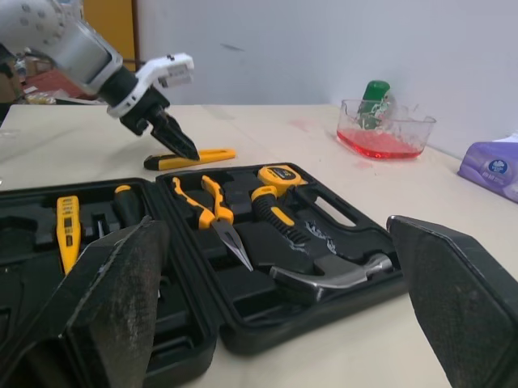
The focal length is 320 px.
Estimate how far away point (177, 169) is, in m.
0.441
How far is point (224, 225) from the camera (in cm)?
29.0
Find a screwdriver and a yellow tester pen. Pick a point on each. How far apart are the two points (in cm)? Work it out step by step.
Screwdriver: pixel (126, 202), depth ≈ 30.3 cm
Yellow tester pen: pixel (67, 209), depth ≈ 28.8 cm
Difference across the image ≈ 4.8 cm
Depth difference = 30.3 − 28.8 = 1.5 cm
Distance = √(difference across the image² + depth difference²) = √(4.8² + 1.5²) = 5.0 cm
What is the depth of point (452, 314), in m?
0.069
